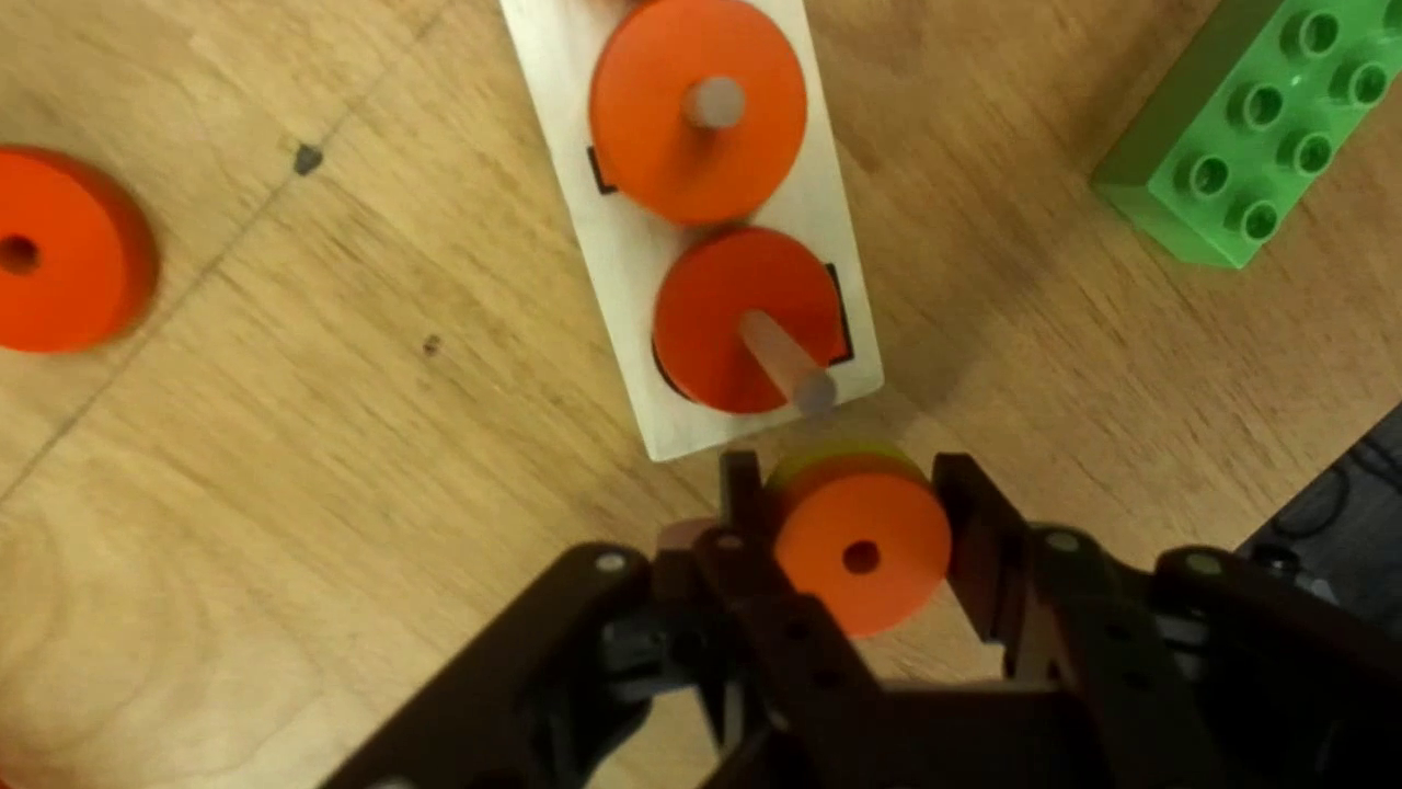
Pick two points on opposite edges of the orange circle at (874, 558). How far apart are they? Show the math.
Physical size ≈ 3.8 cm
Edge pixels: (812, 454), (909, 617)
Size in pixels = √((909 − 812)² + (617 − 454)²) = 190 px
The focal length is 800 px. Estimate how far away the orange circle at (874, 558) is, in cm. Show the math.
Distance = focal length × physical size ÷ size in pixels = 800 × 3.8 ÷ 190 = 16.0 cm
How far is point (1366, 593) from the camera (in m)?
1.363
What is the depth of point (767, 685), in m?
0.088
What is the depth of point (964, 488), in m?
0.151
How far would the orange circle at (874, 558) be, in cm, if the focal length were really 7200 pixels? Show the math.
Distance = focal length × physical size ÷ size in pixels = 7200 × 3.8 ÷ 190 = 144.0 cm
